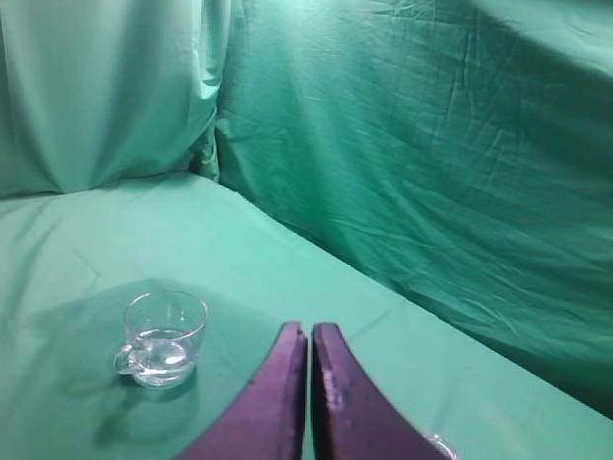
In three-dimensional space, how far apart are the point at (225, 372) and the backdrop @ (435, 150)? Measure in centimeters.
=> 42.4
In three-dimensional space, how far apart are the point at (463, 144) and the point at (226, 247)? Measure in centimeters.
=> 40.9
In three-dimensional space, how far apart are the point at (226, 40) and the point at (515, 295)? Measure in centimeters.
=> 68.5
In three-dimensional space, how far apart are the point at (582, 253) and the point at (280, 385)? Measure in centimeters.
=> 62.8
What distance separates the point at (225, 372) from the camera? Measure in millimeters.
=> 571
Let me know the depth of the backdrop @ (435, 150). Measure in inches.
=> 27.8
